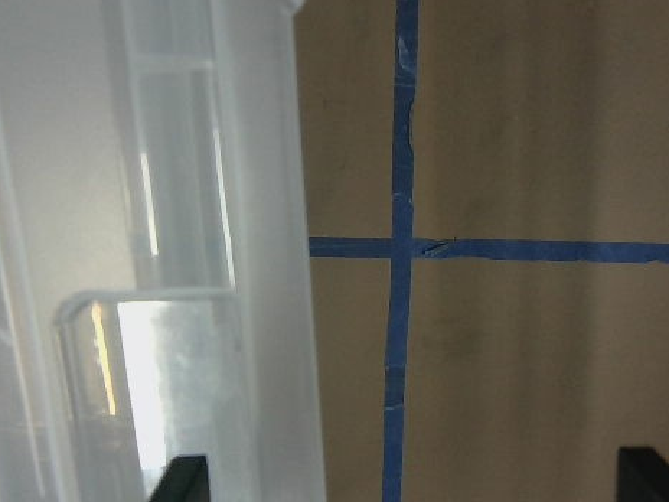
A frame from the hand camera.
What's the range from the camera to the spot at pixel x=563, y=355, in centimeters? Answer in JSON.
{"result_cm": 33.0}
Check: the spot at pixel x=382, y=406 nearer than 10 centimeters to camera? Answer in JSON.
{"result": false}
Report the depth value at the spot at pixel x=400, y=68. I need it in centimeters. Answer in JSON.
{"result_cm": 29.5}
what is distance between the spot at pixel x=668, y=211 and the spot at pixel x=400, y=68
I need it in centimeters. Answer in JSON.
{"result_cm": 14.2}
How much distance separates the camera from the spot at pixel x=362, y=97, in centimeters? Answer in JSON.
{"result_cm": 30.0}
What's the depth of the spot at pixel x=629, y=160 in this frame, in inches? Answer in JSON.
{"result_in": 11.9}
